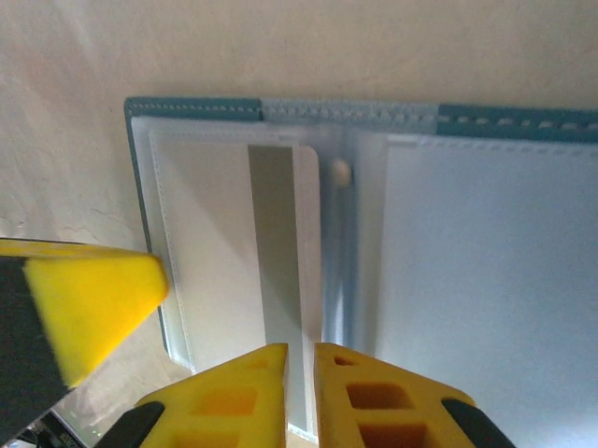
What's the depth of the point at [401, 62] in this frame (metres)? 0.072 metres.
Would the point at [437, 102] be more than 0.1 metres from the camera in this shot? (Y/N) N.
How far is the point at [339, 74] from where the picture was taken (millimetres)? 81 millimetres.
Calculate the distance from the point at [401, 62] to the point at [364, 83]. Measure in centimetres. 0.9 centimetres.
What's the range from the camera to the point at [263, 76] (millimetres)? 92 millimetres.
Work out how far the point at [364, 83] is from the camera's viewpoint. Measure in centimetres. 7.8 centimetres.
